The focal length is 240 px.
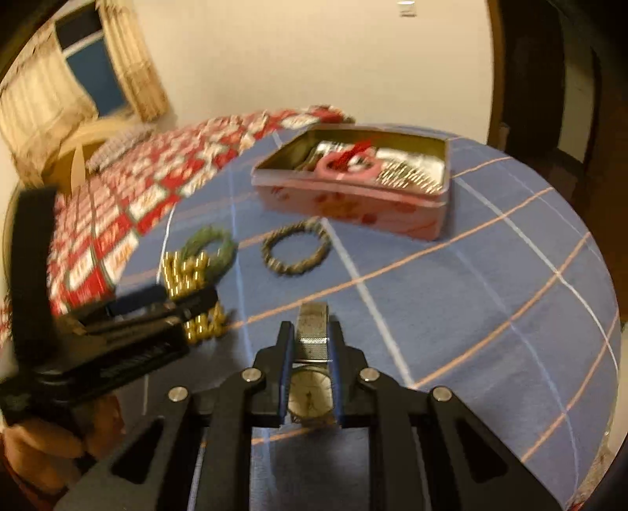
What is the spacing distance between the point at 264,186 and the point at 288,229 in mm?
57

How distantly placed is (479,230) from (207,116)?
2.578 meters

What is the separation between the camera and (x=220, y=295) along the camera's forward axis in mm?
198

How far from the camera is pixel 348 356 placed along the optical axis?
9.1 centimetres

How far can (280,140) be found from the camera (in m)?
0.384

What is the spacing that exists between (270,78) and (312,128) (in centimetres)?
158.9

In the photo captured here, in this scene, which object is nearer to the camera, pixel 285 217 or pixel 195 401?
pixel 195 401

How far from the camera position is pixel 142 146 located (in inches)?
43.95

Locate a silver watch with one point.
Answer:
(310, 395)

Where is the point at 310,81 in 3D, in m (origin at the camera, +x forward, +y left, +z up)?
(1.236, -0.024, 1.230)

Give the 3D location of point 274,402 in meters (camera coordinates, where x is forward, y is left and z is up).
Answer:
(0.067, 0.010, -0.042)

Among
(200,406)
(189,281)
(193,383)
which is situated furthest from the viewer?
(189,281)

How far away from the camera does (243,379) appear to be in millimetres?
74

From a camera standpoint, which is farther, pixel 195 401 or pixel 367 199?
pixel 367 199

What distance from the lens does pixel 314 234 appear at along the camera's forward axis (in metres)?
0.223

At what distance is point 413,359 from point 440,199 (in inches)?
4.69

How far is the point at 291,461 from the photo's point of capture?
0.338 ft

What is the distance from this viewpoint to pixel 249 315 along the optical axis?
0.588 ft
